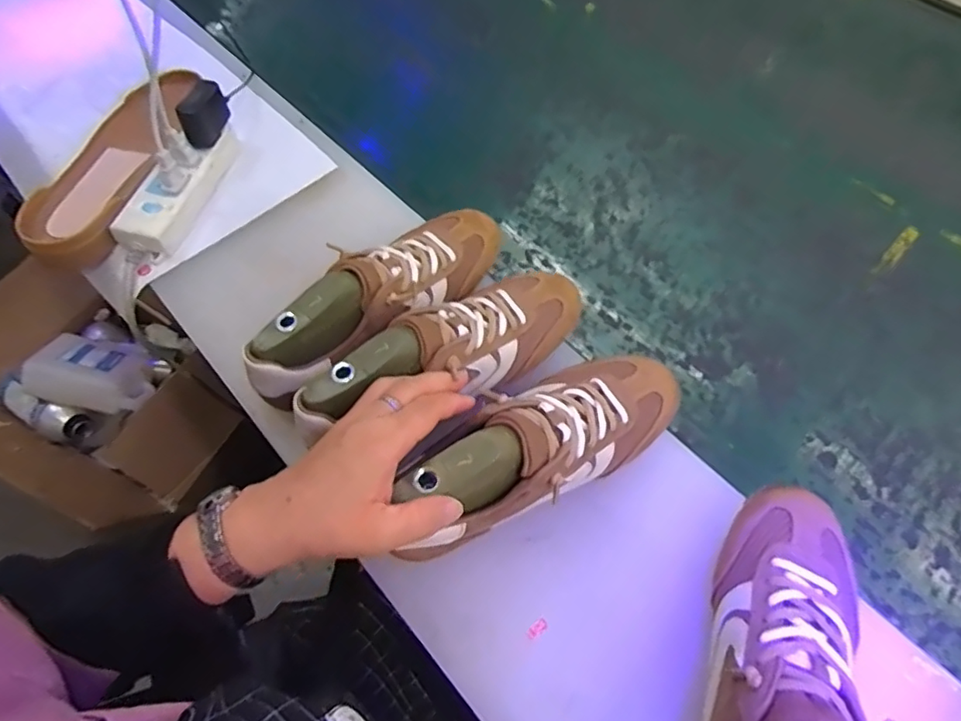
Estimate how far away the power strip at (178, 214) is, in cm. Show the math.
Endpoints: (229, 126), (135, 250)
Real span ≈ 15.6 cm
Span in pixels = √((229 − 135)² + (250 − 126)²) = 156 px
Focal length ≈ 580 px
Depth = focal length × real span ÷ span in pixels = 580 × 15.6 ÷ 156 = 58.0 cm
